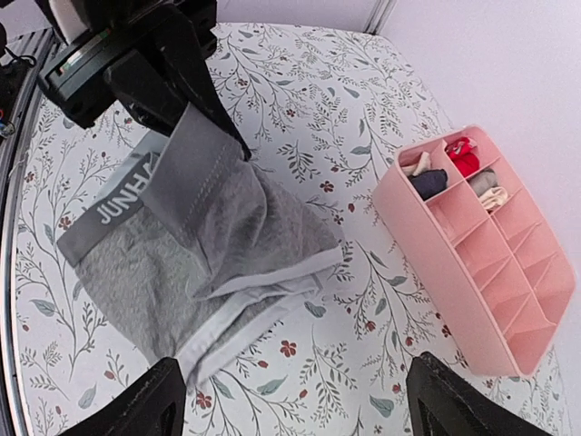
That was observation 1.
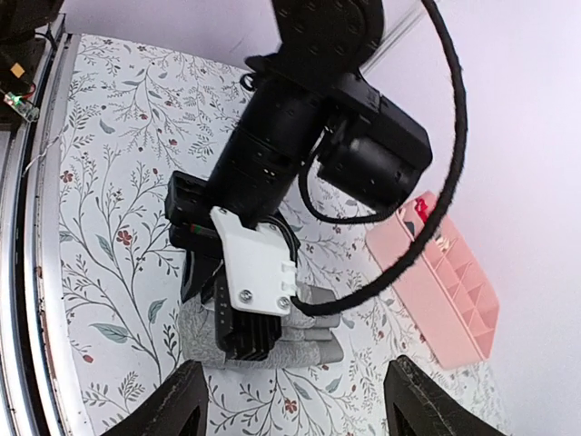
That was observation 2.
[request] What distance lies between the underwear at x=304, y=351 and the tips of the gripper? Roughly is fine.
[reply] About 215 mm from the underwear at x=304, y=351.
